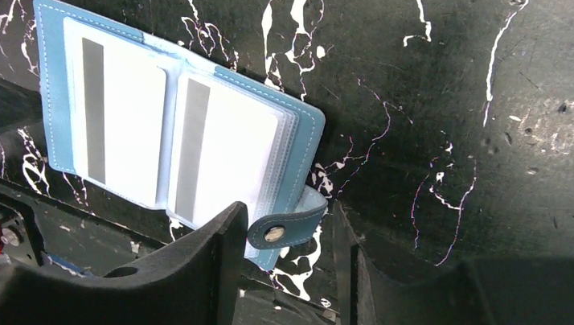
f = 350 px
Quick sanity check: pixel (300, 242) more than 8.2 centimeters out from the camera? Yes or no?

yes

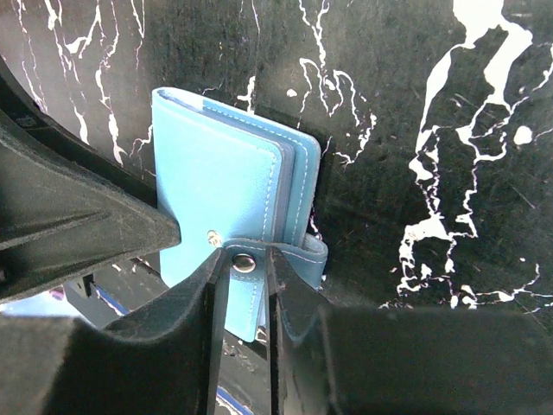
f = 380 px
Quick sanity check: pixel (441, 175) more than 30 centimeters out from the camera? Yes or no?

no

